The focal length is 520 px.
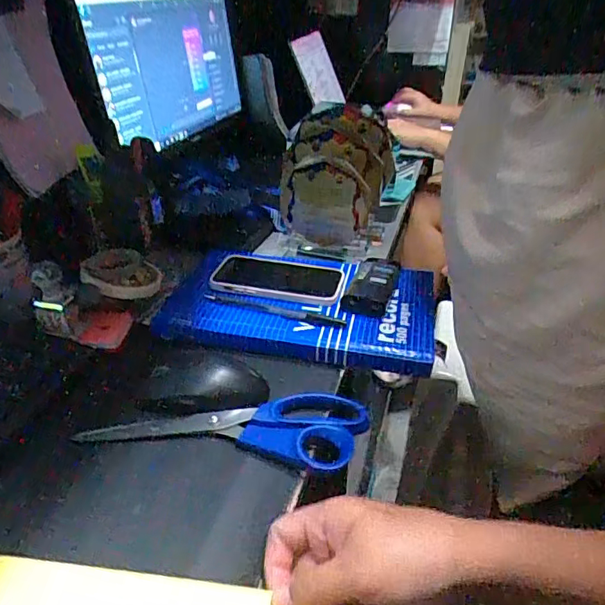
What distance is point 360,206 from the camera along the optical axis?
0.674 metres

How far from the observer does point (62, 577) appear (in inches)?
12.19

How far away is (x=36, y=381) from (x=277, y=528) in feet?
0.899

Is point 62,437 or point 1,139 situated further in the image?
point 1,139

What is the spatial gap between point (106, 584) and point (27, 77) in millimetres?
500

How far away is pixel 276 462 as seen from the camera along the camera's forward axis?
0.398 meters

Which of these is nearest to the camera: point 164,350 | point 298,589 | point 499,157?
point 298,589

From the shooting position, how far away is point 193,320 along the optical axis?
21.05 inches

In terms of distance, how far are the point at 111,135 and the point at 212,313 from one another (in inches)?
11.22

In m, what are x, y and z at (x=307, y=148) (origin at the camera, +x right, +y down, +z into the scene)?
(0.008, -0.213, 0.713)

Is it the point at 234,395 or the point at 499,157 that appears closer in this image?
the point at 499,157

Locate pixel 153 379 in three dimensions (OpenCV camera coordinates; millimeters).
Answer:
(-135, 70, 468)

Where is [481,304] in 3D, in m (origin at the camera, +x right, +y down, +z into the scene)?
(0.146, 0.002, 0.422)

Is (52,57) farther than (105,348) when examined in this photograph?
Yes

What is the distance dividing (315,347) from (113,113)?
1.594 ft

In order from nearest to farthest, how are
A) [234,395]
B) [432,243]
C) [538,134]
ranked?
[538,134], [234,395], [432,243]

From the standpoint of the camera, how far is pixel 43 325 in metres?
0.517

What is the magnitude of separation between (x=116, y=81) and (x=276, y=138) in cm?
46.5

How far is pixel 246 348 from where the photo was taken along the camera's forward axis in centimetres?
51.3

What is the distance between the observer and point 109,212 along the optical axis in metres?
0.631

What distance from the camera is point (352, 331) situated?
1.688 ft

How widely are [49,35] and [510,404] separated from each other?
2.012 ft

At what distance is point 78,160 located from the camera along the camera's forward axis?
61.3cm
